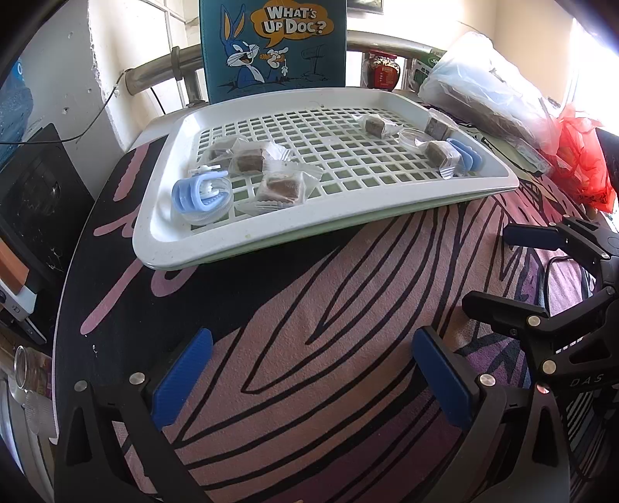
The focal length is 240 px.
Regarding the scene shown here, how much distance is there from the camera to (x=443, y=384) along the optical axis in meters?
0.074

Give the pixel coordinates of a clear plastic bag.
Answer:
(491, 89)

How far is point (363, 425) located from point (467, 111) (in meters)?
0.503

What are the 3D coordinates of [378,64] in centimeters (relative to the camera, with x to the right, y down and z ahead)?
(14.8, -43.3, 38.1)

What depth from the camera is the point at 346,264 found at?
141mm

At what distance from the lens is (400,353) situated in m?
0.108

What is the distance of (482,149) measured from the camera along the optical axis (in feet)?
0.608

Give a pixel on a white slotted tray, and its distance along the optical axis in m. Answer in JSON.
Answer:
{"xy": [217, 252], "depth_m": 0.101}

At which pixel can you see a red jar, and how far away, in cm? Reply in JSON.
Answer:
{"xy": [383, 72], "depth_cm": 39.1}

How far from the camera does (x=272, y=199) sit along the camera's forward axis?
13.3 cm

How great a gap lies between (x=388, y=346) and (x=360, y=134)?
21.5 cm

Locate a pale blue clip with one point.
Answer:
(201, 192)

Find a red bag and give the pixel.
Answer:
[584, 163]

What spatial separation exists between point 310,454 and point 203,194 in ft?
0.509

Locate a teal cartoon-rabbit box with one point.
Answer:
(271, 47)

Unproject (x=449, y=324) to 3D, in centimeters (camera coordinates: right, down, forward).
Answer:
(7.9, 3.7, 11.6)

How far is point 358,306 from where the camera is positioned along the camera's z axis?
12.4 cm

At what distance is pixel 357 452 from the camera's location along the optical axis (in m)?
0.079

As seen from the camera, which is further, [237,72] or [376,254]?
[237,72]

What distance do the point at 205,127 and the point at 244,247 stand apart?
0.240 m

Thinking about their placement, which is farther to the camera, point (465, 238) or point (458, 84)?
point (458, 84)

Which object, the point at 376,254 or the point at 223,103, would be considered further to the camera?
the point at 223,103

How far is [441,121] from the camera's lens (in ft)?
0.680
